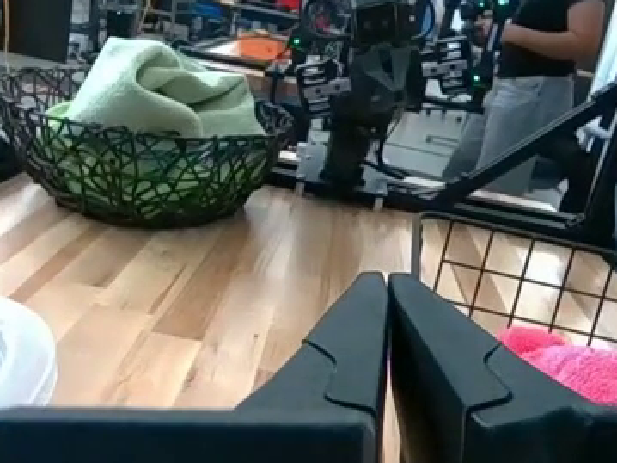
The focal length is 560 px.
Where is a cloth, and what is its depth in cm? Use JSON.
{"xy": [152, 93], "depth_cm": 51.8}
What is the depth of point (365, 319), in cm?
8.2
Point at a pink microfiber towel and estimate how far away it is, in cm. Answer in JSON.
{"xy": [614, 379], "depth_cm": 30.7}
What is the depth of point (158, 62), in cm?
57.9
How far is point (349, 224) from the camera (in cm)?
68.7
